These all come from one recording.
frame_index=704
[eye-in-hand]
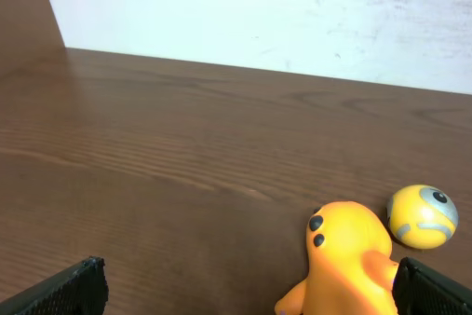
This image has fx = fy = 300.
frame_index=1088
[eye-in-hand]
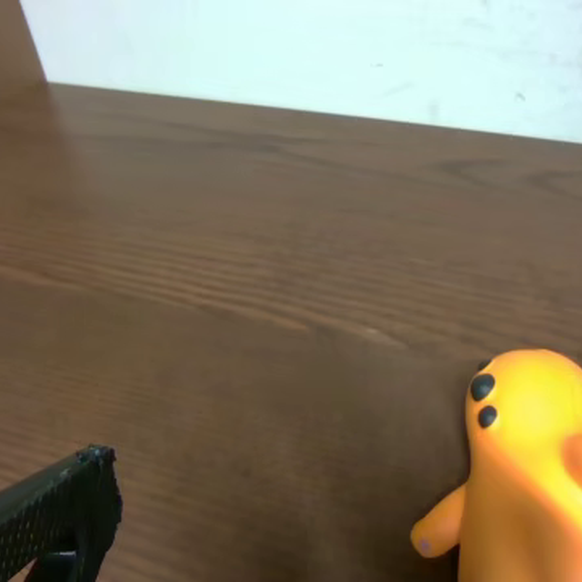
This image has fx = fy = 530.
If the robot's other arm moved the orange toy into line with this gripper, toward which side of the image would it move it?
left
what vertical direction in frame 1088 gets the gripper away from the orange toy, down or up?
up
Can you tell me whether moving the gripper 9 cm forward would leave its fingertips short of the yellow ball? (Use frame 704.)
yes
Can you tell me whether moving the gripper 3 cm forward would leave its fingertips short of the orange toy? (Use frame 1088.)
yes
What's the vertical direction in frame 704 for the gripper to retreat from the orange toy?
up
